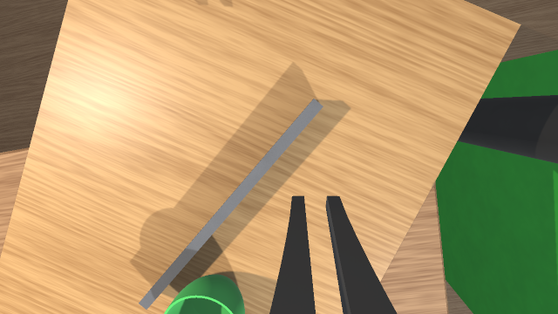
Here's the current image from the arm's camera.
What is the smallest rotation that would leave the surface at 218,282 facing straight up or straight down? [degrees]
79
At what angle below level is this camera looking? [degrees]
79
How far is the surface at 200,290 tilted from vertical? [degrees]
2
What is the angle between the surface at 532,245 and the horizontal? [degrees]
90
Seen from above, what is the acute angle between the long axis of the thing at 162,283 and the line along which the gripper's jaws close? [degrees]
50
